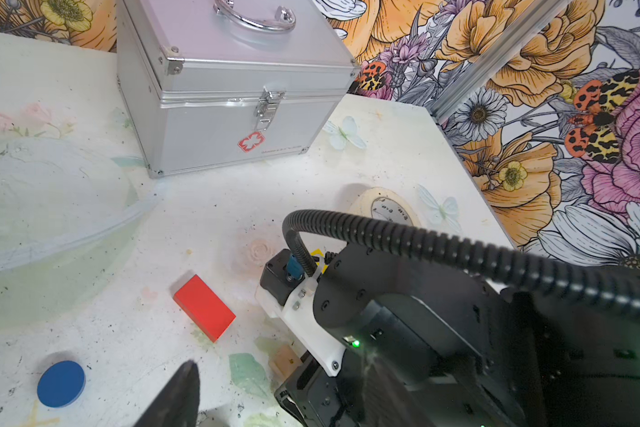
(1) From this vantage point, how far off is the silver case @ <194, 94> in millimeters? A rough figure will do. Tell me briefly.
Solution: Maybe 297 mm.
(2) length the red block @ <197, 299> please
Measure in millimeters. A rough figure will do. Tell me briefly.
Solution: Around 59 mm, longest side.
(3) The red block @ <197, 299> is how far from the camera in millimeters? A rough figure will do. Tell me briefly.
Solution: Somewhere near 313 mm.
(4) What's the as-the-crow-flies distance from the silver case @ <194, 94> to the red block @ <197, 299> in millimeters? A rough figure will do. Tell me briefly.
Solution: 190 mm or so.
